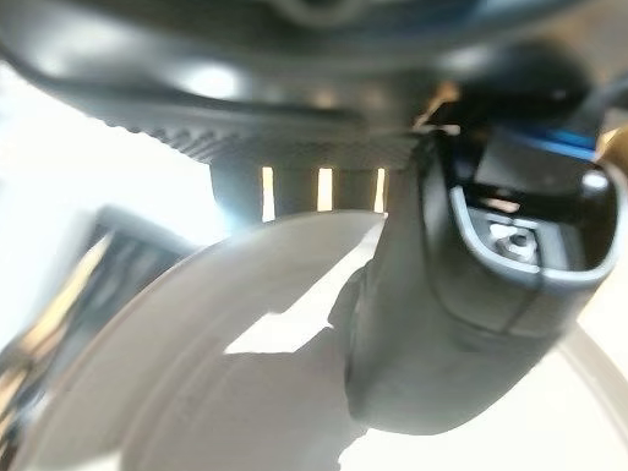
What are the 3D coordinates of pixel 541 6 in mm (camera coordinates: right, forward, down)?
(28, 46, -28)

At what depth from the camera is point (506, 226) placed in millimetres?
52

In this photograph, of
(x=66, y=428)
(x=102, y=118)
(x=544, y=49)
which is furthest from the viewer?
(x=66, y=428)

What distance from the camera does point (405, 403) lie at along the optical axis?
0.258 ft

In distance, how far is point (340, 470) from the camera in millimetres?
105

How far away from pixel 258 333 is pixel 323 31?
3.31 inches

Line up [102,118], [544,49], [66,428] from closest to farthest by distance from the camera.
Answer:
[544,49] < [102,118] < [66,428]

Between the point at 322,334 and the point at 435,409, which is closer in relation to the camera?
the point at 435,409

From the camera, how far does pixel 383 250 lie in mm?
66

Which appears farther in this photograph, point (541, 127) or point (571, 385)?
point (571, 385)

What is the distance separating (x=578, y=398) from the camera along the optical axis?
113 millimetres

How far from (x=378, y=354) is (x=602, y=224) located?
0.046m

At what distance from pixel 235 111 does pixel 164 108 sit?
11 millimetres

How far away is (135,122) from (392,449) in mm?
105

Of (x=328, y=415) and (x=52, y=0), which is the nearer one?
(x=52, y=0)

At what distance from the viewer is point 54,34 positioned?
55mm

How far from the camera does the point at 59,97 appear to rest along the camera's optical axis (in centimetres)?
6.7

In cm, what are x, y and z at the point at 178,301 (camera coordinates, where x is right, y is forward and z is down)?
(-3.9, 11.2, 2.0)

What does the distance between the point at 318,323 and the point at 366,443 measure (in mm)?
39

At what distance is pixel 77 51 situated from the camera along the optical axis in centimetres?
5.7

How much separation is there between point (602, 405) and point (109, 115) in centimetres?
15.7

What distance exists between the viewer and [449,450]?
10.5cm

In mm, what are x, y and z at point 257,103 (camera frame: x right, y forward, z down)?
(-9, 64, -21)
